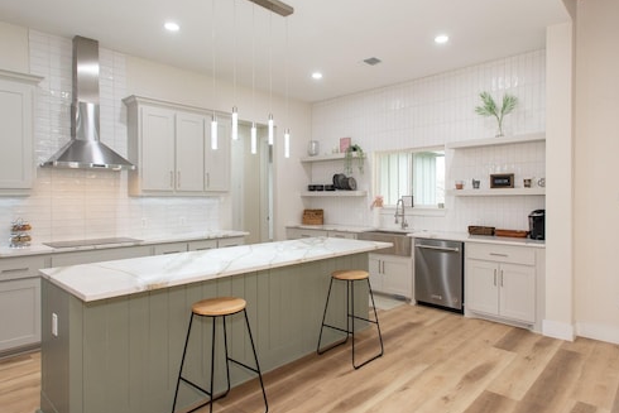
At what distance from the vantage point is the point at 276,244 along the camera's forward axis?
3671mm

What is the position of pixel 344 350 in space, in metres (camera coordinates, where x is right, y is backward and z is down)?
(0.32, -3.54, 1.31)

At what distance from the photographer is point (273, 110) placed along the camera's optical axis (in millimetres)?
6192

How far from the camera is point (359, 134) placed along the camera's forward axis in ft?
20.2

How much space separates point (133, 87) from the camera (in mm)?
4669

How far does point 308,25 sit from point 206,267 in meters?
2.57

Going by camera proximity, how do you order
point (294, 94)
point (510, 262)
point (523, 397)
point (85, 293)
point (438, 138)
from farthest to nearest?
point (294, 94) > point (438, 138) > point (510, 262) > point (523, 397) > point (85, 293)

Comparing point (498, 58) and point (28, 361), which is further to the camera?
point (498, 58)

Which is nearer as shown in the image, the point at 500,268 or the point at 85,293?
the point at 85,293

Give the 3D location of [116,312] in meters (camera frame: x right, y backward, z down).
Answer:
(-1.12, -2.30, 0.62)

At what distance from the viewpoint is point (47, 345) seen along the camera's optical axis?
8.09ft

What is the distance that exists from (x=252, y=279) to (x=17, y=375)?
2.02m

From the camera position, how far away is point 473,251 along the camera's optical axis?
435cm

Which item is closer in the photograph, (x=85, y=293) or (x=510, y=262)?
(x=85, y=293)

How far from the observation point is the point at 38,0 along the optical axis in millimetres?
3372

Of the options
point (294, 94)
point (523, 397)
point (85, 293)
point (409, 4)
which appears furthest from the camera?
point (294, 94)

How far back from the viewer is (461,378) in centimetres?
296

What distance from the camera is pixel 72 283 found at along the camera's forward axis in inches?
84.1

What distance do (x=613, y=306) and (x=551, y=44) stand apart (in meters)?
2.59

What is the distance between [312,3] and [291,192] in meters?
3.58

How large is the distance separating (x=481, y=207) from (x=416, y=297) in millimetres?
1399

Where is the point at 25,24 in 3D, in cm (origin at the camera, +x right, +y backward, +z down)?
(-273, -385, -176)

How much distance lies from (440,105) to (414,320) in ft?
9.33
